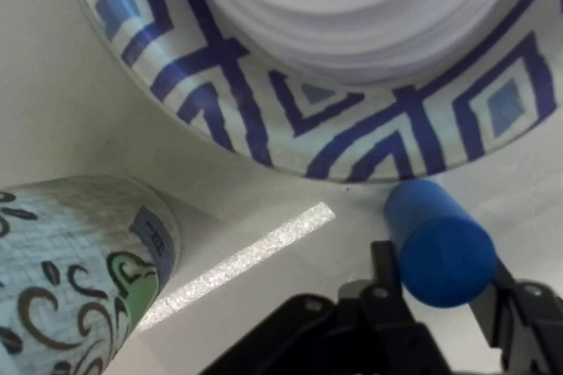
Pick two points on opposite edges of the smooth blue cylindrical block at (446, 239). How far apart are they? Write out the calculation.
Real size ≈ 2.7 cm
Edge pixels: (397, 253), (483, 229)
Size in pixels = √((483 - 397)² + (253 - 229)²) = 89 px
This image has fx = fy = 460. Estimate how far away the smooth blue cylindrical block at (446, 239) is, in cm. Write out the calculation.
Distance from the camera = focal length · real size / size in pixels = 460 · 2.7 / 89 = 14.0 cm
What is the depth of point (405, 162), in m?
0.130
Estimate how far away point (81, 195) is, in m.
0.165
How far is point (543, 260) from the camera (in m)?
0.215
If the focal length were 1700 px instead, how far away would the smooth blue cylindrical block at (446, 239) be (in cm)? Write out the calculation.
Distance from the camera = focal length · real size / size in pixels = 1700 · 2.7 / 89 = 51.6 cm
